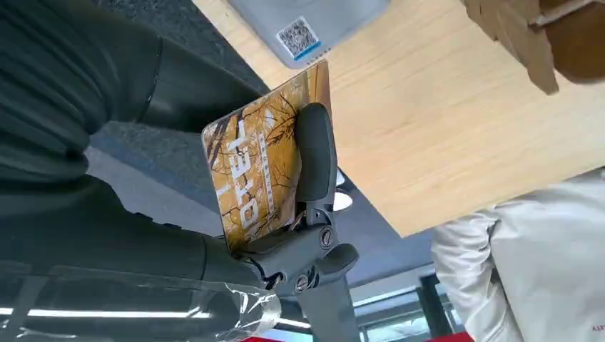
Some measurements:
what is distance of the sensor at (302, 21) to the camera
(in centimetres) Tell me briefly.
Maybe 20.0 cm.
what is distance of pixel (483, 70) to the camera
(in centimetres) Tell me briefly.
Maybe 29.2 cm.
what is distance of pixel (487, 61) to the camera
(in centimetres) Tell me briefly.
Maybe 28.4 cm.
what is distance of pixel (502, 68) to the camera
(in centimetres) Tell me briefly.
Maybe 29.3 cm.
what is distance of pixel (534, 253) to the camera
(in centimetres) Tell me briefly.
Maybe 60.2 cm.
